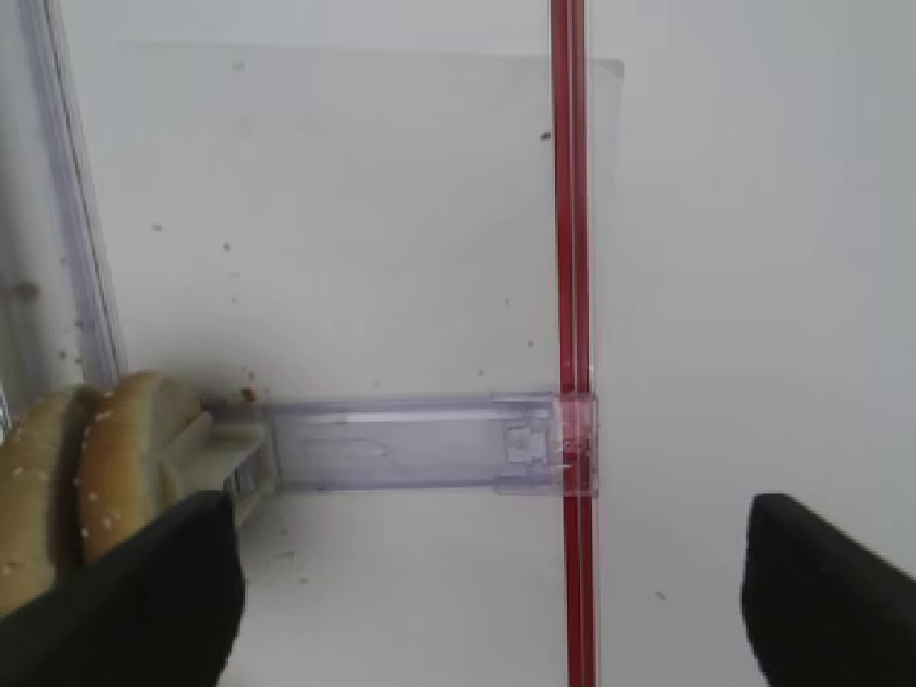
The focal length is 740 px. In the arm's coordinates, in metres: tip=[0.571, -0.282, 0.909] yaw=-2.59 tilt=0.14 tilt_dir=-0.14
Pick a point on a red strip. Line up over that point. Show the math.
Red strip: at (569, 45)
Where the gripper would land: (534, 325)
Gap right in the picture ~ 0.008 m
Gap up in the picture ~ 0.088 m
Picture right, in the arm's axes = (cos(yaw), sin(yaw)) = (cos(-2.59), sin(-2.59)) = (-0.852, -0.524)
Picture up, in the arm's axes = (-sin(yaw), cos(yaw)) = (0.524, -0.852)
Move = gap right * picture right + gap up * picture up = 0.008 * (-0.852, -0.524) + 0.088 * (0.524, -0.852) = (0.039, -0.079) m
New position = tip + move = (0.571, -0.282) + (0.039, -0.079) = (0.610, -0.361) m
Distance to move = sqrt(0.039**2 + (-0.079)**2) = 0.088 m
Lined up before moving (within 0.02 m)? 0.088 >= 0.02, so no
